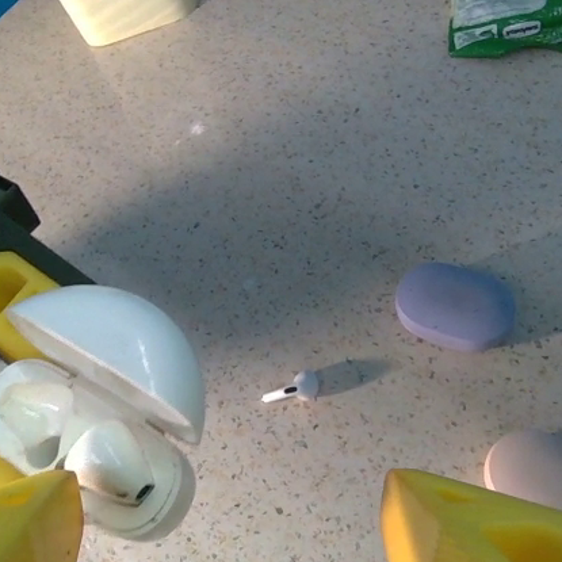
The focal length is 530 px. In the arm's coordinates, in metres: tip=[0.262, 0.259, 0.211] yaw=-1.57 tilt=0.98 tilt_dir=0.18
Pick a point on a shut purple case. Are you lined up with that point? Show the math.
Shut purple case: pixel (454, 305)
Spot straight below the gripper: (338, 555)
Gap right in the image ≈ 0.074 m
Gap up in the image ≈ 0.113 m
Image right, in the arm's axes = (cos(yaw), sin(yaw)) = (cos(-1.57), sin(-1.57)) = (0.001, -1.000)
Image up, in the arm's axes = (-sin(yaw), cos(yaw)) = (1.000, 0.001)
Move = gap right * image right + gap up * image up = 0.074 * (0.001, -1.000) + 0.113 * (1.000, 0.001) = (0.113, -0.074) m
Target = tip + move = (0.262, 0.259) + (0.113, -0.074) = (0.375, 0.185) m
Distance to move = sqrt(0.113^2 + (-0.074)^2) = 0.135 m
Lined up (within 0.02 m)? 0.135 >= 0.02, so no
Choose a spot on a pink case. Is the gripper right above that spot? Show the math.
Pink case: pixel (553, 471)
Spot straight below the gripper: (338, 555)
Gap right in the image ≈ 0.098 m
Gap up in the image ≈ 0.029 m
Image right, in the arm's axes = (cos(yaw), sin(yaw)) = (cos(-1.57), sin(-1.57)) = (0.001, -1.000)
Image up, in the arm's axes = (-sin(yaw), cos(yaw)) = (1.000, 0.001)
Move = gap right * image right + gap up * image up = 0.098 * (0.001, -1.000) + 0.029 * (1.000, 0.001) = (0.029, -0.098) m
Target = tip + move = (0.262, 0.259) + (0.029, -0.098) = (0.291, 0.161) m
Distance to move = sqrt(0.029^2 + (-0.098)^2) = 0.102 m
Lined up (within 0.02 m)? 0.102 >= 0.02, so no
